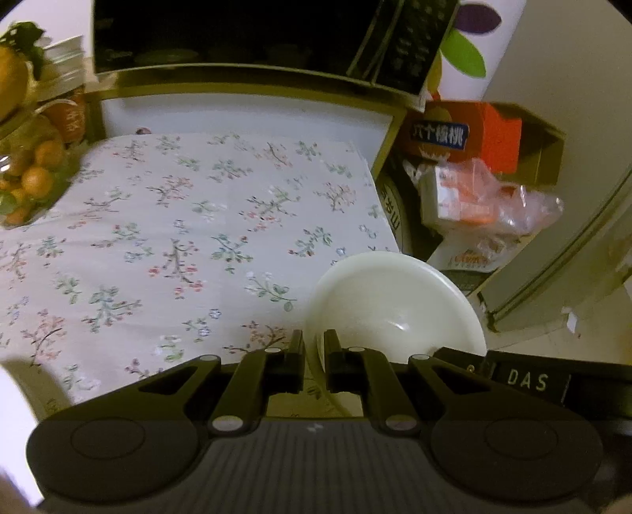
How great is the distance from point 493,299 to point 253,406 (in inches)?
30.79

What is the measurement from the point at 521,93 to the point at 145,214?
84.9 cm

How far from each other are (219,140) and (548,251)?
26.79 inches

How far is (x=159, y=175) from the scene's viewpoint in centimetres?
30.3

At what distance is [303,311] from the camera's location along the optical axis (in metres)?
0.25

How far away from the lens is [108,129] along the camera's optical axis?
33.1cm

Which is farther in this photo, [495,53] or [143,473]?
[495,53]

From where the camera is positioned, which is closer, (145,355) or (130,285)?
(145,355)

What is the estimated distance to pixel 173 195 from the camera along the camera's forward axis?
0.29 meters

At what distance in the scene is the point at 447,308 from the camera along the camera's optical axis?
178 millimetres

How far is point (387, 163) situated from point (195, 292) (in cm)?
60.1

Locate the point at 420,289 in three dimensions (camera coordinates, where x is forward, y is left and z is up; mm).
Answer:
(184, -70, -14)

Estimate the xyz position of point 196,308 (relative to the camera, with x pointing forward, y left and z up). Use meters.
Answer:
(0.225, 0.095, -0.032)

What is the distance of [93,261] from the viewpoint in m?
0.22

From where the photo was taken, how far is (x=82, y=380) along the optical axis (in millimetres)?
160

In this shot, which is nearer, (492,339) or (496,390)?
(496,390)

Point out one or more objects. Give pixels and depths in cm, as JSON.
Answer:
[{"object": "orange box", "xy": [469, 134], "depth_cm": 43.0}, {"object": "black microwave", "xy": [245, 35], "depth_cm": 24.5}, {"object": "flowered cloth", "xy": [189, 237], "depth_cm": 26.2}, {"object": "white bowl", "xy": [395, 308], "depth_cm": 19.0}]

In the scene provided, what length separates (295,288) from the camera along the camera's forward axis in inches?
10.18
